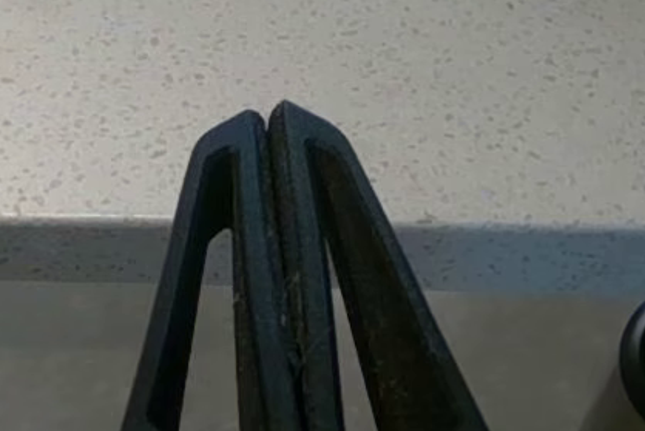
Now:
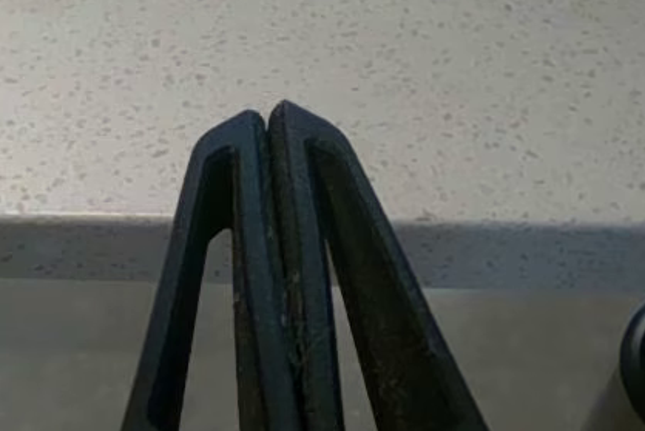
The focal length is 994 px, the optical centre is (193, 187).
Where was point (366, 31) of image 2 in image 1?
[366, 30]
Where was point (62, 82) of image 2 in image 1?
[59, 81]
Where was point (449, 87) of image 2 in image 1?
[451, 86]
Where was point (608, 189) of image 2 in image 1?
[612, 190]
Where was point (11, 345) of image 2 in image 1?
[9, 341]
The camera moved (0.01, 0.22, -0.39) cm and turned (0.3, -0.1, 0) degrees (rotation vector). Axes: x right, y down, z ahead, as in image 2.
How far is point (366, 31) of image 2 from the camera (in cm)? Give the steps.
Match in image 1: (366, 30)
Lens distortion: small
Corrected for the turn = (366, 30) rotated by (-0.3, 0.1, 0) degrees = (368, 35)
Shift in y = 35 - 31 = 4 px, too small to triangulate
Depth: about 39.0 cm
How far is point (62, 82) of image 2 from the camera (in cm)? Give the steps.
Match in image 1: (59, 81)
Lens distortion: small
Corrected for the turn = (59, 81) rotated by (-0.3, 0.1, 0) degrees = (61, 86)
Shift in y = 86 - 82 = 4 px, too small to triangulate
Depth: about 38.9 cm
